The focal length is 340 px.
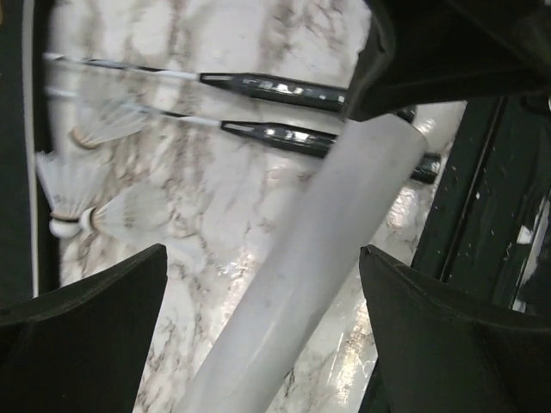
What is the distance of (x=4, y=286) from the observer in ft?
1.06

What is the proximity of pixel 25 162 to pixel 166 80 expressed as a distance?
0.524 ft

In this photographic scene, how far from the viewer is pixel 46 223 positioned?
0.33 metres

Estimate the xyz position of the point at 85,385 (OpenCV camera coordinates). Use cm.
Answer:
(-5.0, 4.6, 8.7)

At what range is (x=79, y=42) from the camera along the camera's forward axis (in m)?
0.36

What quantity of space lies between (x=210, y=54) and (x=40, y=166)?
198 mm

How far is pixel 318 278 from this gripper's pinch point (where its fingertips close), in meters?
0.11

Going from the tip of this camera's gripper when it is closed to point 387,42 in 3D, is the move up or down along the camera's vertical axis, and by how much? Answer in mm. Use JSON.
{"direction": "up", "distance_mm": 68}

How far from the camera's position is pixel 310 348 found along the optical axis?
0.32 meters

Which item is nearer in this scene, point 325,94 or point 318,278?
point 318,278

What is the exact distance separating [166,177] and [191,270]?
0.319 feet

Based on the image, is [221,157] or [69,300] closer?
[69,300]

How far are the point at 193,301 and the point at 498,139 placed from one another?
336mm

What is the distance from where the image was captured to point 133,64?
0.36 meters

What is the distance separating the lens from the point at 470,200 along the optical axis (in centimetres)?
32.2

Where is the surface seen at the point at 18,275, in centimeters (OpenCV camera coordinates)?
(-25.1, 6.3, 32.2)

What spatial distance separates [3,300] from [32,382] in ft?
1.11

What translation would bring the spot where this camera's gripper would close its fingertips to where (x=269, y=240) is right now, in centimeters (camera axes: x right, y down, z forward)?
(-0.2, 1.0, 18.0)

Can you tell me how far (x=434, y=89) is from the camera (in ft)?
0.43

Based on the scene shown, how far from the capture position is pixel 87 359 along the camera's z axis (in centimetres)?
8.7

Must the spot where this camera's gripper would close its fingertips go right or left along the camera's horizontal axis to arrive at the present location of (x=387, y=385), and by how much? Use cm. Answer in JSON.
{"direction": "right", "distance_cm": 4.4}

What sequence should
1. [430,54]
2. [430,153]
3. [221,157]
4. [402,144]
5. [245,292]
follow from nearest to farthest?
[430,54], [402,144], [245,292], [430,153], [221,157]

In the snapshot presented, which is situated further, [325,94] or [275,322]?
[325,94]

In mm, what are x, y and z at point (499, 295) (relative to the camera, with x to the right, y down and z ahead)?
(206, 79, 309)

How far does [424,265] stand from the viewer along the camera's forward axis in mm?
319

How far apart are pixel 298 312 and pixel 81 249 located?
0.779 ft

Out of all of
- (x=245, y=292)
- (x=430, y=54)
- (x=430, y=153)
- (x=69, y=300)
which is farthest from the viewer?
(x=430, y=153)
